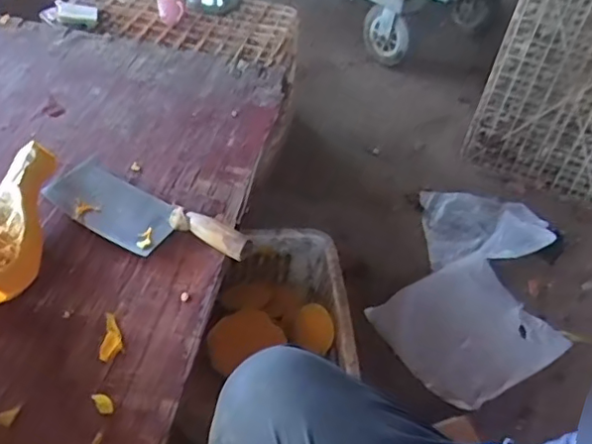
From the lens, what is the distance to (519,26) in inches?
47.94

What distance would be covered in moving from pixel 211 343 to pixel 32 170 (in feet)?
1.07

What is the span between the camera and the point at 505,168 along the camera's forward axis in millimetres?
1432

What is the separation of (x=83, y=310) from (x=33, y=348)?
0.217 ft

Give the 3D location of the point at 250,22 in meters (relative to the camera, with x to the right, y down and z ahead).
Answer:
(-0.100, -0.437, 1.295)

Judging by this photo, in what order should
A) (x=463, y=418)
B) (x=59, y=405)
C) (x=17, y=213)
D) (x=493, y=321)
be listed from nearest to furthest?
(x=59, y=405), (x=17, y=213), (x=463, y=418), (x=493, y=321)

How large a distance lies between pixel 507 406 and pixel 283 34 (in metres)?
0.86

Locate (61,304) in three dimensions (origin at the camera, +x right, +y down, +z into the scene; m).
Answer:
(-0.263, 0.093, 0.658)

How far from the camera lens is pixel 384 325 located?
1108 mm

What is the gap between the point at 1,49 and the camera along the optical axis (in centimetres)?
97.5

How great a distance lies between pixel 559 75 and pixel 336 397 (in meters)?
1.00

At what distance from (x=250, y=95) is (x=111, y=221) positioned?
35.9cm

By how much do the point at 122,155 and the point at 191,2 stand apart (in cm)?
62.1

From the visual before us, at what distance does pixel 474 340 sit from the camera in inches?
43.31

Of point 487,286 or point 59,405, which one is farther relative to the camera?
point 487,286

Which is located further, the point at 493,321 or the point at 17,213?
the point at 493,321

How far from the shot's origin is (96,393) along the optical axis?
0.58 m

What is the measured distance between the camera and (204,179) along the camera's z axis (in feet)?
2.69

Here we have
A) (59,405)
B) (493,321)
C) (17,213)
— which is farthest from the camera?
(493,321)

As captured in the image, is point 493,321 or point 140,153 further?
point 493,321

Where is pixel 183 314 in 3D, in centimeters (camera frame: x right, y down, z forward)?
(-12.7, 10.5, 66.8)

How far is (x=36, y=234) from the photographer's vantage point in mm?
673

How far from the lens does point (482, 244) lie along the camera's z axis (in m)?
1.29
